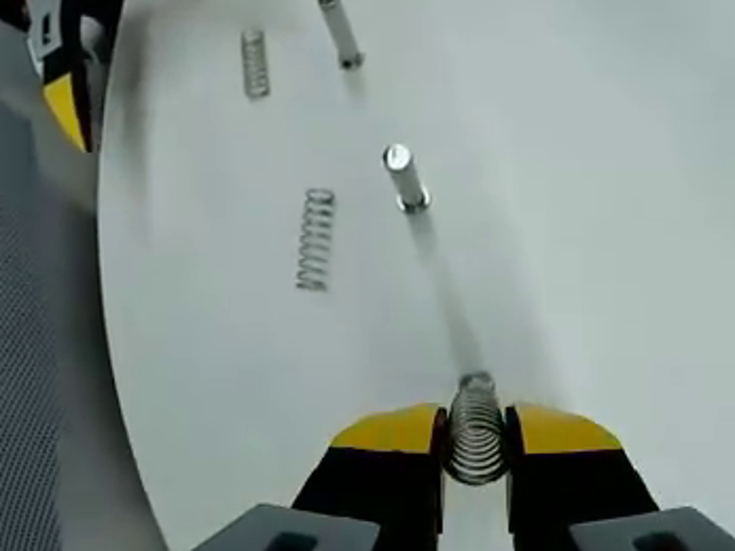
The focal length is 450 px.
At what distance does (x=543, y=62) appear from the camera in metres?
0.228

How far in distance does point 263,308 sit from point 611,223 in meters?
0.190

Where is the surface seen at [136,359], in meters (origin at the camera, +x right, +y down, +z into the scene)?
(-0.147, 0.056, 0.254)

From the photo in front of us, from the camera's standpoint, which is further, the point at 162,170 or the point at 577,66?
the point at 162,170

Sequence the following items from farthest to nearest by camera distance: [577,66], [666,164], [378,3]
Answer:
[378,3] → [577,66] → [666,164]

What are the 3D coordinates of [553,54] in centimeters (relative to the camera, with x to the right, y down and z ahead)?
(10.8, -13.2, 22.8)

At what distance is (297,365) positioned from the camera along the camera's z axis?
0.231 meters

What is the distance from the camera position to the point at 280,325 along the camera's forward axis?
23.6cm

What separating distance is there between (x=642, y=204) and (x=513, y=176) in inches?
2.88

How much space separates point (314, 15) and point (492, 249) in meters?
0.198

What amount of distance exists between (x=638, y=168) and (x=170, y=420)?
1.004ft

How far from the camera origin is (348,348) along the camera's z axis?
0.742 ft

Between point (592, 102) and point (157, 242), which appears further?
point (157, 242)

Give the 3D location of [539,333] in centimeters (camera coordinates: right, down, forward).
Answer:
(8.2, 3.0, 20.6)

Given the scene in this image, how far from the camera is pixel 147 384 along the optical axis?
0.250 metres

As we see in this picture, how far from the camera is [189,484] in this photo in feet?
0.769

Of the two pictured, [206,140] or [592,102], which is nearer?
[592,102]

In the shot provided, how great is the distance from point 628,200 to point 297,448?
0.219m

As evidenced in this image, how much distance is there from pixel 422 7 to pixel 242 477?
1.001 ft

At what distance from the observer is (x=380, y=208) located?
0.769ft

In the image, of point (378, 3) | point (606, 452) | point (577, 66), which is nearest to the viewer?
point (606, 452)

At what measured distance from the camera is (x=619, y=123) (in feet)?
0.698

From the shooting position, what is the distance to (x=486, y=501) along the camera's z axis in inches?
7.84
